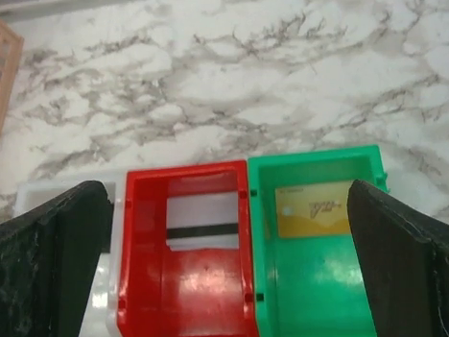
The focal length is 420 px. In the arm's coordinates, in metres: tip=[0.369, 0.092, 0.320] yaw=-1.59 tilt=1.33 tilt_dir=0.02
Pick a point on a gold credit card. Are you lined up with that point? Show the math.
Gold credit card: at (313, 211)
Spot straight below the gripper: (295, 284)
Error right in the picture ≈ 0.024 m
Error up in the picture ≈ 0.069 m
Picture right, in the arm's axes = (cos(yaw), sin(yaw)) = (cos(-1.59), sin(-1.59)) = (-0.019, -1.000)
Picture up, in the arm's axes = (-sin(yaw), cos(yaw)) = (1.000, -0.019)
Move = error right × picture right + error up × picture up = 0.024 × (-0.019, -1.000) + 0.069 × (1.000, -0.019) = (0.069, -0.025) m
Target = tip + move = (0.369, 0.092) + (0.069, -0.025) = (0.438, 0.067) m
Length of the move = √(0.069² + (-0.025)²) = 0.073 m
Lined up (within 0.02 m)? 0.073 ≥ 0.02, so no
